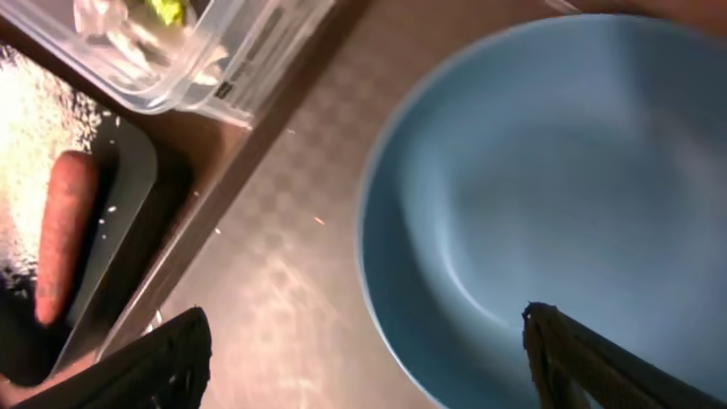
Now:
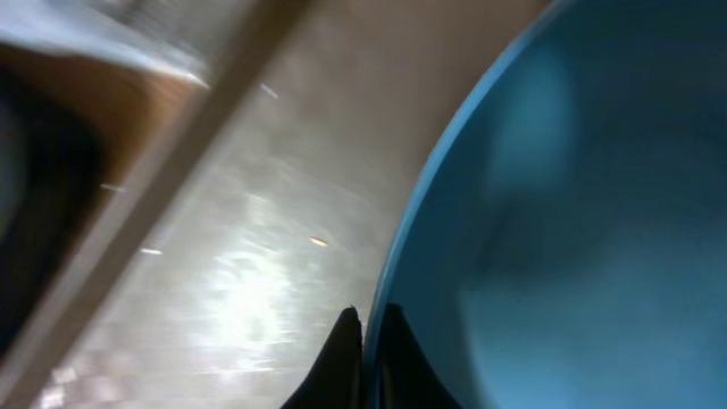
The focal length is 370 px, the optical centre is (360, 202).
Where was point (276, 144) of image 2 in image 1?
[294, 163]
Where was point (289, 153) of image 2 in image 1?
[301, 168]
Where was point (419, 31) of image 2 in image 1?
[376, 96]
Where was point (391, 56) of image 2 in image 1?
[360, 110]
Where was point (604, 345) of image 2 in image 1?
[495, 282]
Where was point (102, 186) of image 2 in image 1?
[190, 190]
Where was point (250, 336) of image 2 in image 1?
[274, 285]
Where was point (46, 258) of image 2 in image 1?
[155, 233]
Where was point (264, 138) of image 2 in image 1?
[287, 159]
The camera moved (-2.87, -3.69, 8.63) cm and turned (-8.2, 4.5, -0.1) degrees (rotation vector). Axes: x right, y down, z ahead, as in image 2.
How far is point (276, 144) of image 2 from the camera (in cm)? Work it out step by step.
Match in image 1: (294, 163)
Lens distortion: small
Without the rotation = (294, 163) rotated by (8.2, -4.5, 0.1) degrees = (261, 107)
Disparity in y = 107 - 144 = -37 px
Pixels from centre = 107 - 202 = -95 px
Depth = (focal length × move down - pixels from centre × move ahead) / disparity = (370 × (-3.69) - (-95) × 8.63) / (-37) = (-1365.3 - (-819.85)) / (-37) = -545.45 / (-37) = 14.7 cm
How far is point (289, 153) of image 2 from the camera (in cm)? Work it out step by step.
Match in image 1: (301, 168)
Lens distortion: small
Without the rotation = (301, 168) rotated by (8.2, -4.5, 0.1) degrees = (269, 112)
Disparity in y = 112 - 153 = -41 px
Pixels from centre = 112 - 202 = -90 px
Depth = (focal length × move down - pixels from centre × move ahead) / disparity = (370 × (-3.69) - (-90) × 8.63) / (-41) = (-1365.3 - (-776.7)) / (-41) = -588.6 / (-41) = 14.4 cm
